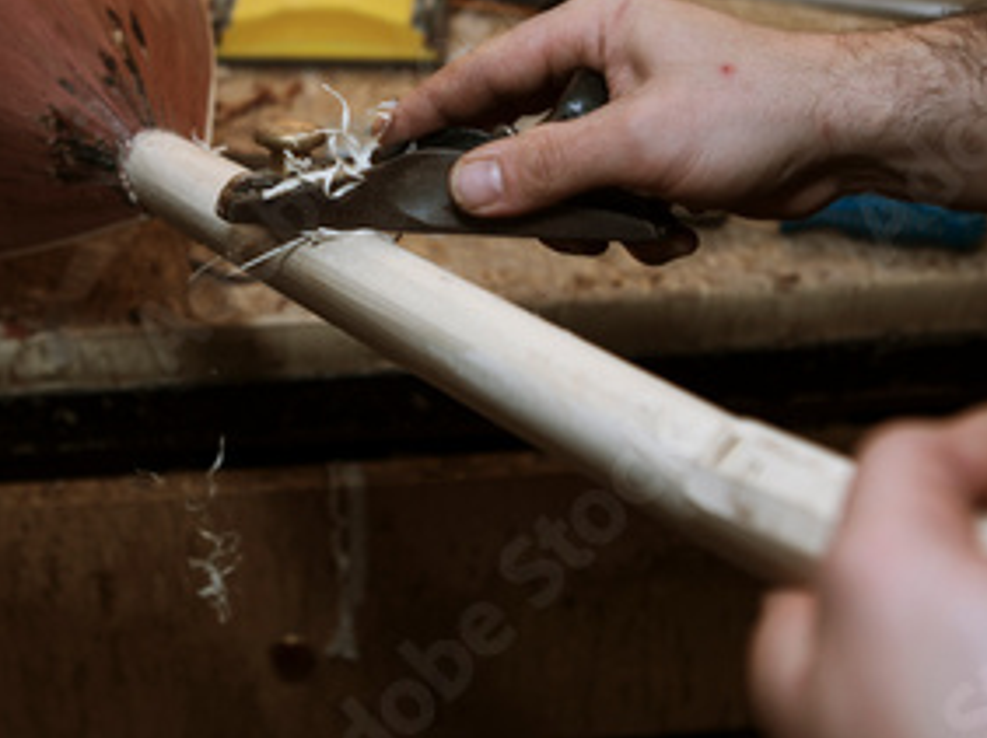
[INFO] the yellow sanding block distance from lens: 80 cm.
